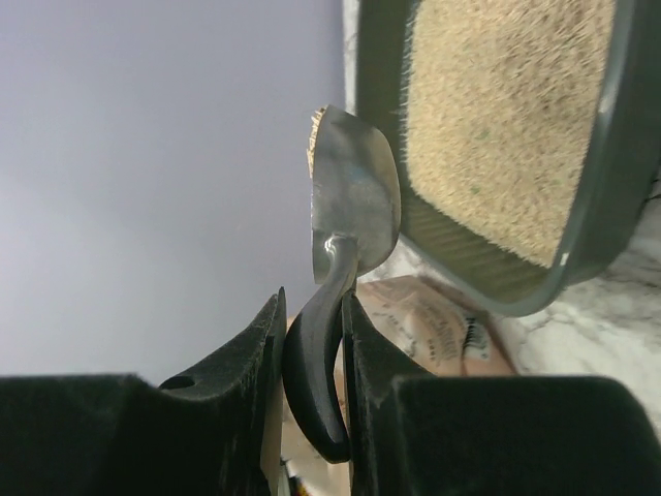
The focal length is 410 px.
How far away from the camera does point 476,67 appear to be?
336 millimetres

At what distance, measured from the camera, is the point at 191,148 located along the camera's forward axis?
73.6cm

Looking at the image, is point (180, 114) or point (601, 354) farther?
point (180, 114)

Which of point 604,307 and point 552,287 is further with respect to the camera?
point 604,307

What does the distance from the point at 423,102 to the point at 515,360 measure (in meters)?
0.277

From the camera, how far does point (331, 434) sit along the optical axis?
108 mm

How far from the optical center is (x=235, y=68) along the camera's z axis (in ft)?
2.360

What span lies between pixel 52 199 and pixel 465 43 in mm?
707

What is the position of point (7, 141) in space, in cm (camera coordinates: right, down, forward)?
(-54.0, -18.1, 66.5)

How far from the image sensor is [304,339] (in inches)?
5.05

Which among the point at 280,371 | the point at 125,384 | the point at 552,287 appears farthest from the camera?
the point at 552,287

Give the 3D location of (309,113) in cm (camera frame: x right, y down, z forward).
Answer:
(-4.5, -25.9, 76.5)

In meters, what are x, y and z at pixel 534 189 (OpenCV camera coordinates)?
(0.142, -0.043, 0.284)

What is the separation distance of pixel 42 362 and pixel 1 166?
36.8cm

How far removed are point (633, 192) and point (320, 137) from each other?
16.0 cm

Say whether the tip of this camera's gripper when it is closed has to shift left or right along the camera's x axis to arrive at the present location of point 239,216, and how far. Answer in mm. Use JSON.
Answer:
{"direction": "left", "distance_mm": 176}

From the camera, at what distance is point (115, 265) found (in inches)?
29.74

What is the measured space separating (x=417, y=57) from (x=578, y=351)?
33.8cm

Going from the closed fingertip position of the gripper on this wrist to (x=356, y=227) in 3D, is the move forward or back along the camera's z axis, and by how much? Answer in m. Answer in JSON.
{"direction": "forward", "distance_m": 0.030}

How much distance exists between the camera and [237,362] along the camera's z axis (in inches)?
3.38

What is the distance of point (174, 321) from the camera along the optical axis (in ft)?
2.662

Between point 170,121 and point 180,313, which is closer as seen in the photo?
point 170,121

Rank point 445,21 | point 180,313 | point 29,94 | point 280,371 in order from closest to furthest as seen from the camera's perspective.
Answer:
point 280,371, point 445,21, point 29,94, point 180,313

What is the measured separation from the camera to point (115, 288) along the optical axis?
0.766 metres

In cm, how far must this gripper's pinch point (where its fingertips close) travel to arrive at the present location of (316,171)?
6.0

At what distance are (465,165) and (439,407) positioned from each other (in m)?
0.362

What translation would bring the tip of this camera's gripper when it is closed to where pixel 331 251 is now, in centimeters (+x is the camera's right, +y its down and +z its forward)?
(0.5, -1.9, 2.2)
